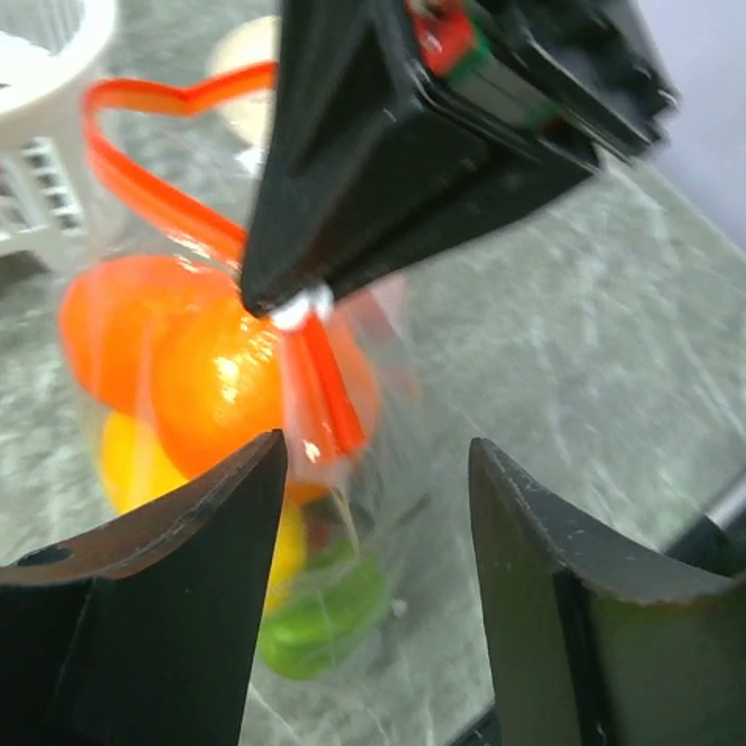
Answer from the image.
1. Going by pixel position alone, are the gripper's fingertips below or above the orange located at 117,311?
The gripper's fingertips appear below the orange located at 117,311 in the image.
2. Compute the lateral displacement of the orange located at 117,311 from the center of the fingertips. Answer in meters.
0.092 meters left or so.
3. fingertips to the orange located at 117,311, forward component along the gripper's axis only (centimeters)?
6.7 centimeters ahead.
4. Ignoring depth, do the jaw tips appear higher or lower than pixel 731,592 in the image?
In the image, the jaw tips appear higher than pixel 731,592.
